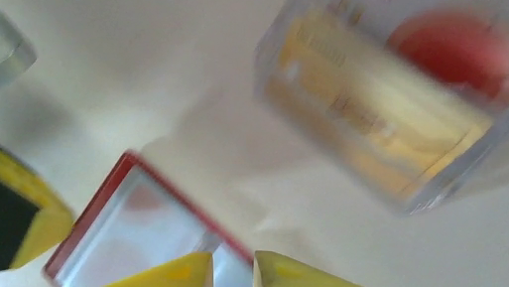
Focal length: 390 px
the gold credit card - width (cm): 9
